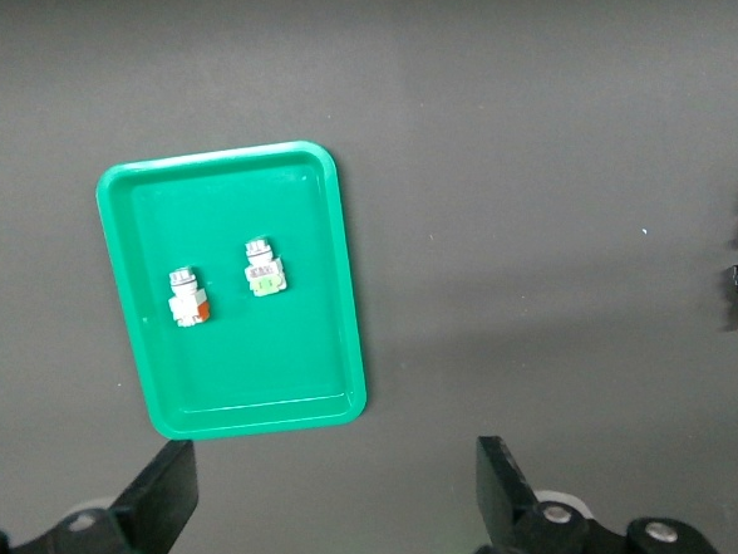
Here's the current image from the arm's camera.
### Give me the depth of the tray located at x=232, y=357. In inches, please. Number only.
23.4

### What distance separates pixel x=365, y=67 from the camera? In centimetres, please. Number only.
52.8

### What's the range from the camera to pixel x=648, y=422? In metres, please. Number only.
0.612

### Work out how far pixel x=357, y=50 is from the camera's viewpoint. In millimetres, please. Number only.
524

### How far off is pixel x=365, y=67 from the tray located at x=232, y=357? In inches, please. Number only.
14.6

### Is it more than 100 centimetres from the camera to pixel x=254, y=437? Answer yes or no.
No

